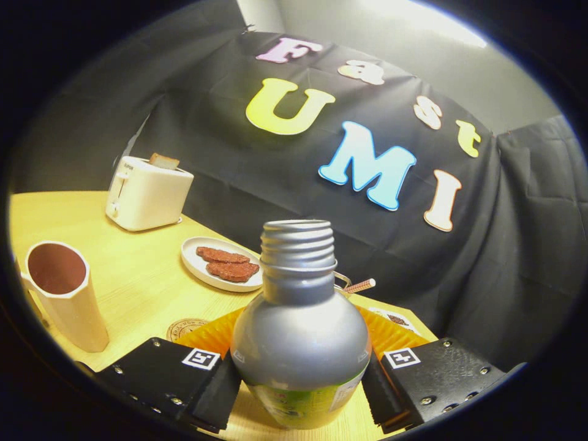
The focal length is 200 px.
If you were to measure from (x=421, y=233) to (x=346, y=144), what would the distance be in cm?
49.0

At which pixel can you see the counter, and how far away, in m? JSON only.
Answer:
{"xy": [144, 278], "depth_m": 0.226}

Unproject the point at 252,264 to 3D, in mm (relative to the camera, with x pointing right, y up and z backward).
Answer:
(-88, -104, -405)

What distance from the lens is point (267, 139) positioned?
666mm

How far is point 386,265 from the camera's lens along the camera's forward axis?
68.0 centimetres

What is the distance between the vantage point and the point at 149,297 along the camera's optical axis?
195mm

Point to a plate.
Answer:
(198, 267)

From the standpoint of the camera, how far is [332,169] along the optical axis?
0.671m

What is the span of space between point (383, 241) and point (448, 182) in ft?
1.476

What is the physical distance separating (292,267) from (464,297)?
900 mm

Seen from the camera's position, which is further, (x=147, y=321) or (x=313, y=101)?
(x=313, y=101)

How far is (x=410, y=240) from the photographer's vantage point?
68.0cm

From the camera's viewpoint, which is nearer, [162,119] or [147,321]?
[147,321]

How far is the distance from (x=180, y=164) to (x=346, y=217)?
26.15 inches

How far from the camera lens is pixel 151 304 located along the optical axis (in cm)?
18.5

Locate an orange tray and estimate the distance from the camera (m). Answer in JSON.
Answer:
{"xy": [208, 335], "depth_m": 0.085}

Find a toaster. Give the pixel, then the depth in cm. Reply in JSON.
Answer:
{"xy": [147, 193], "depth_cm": 33.2}

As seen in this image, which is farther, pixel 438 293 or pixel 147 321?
pixel 438 293

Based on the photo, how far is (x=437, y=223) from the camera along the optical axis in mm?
679

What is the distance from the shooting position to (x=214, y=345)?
0.078 metres

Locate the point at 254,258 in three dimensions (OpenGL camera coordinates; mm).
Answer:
(-90, -99, -443)
